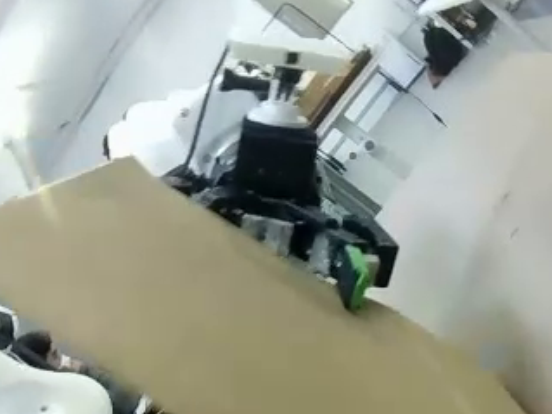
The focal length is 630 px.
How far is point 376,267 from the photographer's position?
0.35m

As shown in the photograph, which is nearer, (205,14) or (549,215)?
(549,215)

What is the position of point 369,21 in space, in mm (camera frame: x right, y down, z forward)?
(853, -1809, 5837)

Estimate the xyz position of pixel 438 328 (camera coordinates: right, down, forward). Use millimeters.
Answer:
(137, 102, 507)

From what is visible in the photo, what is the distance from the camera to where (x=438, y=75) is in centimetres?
484.5

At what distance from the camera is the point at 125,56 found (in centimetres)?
593.9

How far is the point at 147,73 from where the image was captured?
19.594 feet

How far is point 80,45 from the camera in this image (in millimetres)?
4796

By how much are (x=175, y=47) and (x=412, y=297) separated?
569.0cm

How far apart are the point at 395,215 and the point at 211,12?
17.902 ft

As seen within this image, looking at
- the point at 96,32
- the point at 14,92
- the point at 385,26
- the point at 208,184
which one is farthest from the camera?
the point at 385,26

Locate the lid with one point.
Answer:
(253, 375)

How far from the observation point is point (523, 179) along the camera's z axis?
539mm

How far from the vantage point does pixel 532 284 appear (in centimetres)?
42.0

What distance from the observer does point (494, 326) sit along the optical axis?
1.416ft

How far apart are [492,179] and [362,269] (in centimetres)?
33.7

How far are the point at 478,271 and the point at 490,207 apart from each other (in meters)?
0.09
